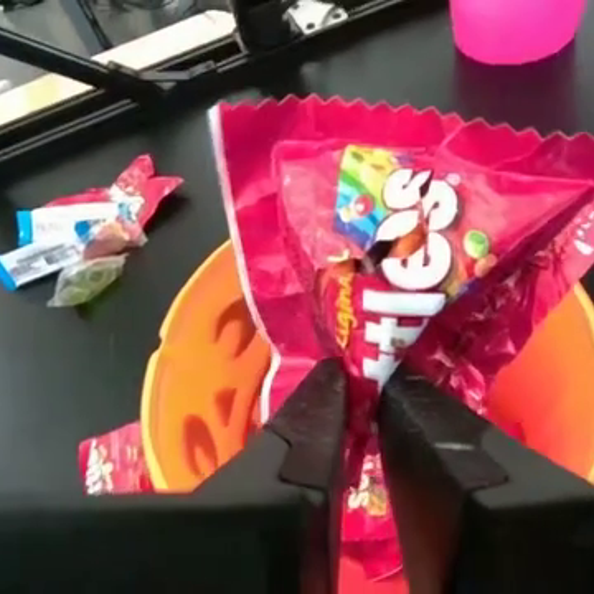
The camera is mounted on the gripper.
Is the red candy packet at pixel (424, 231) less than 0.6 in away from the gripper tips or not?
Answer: no
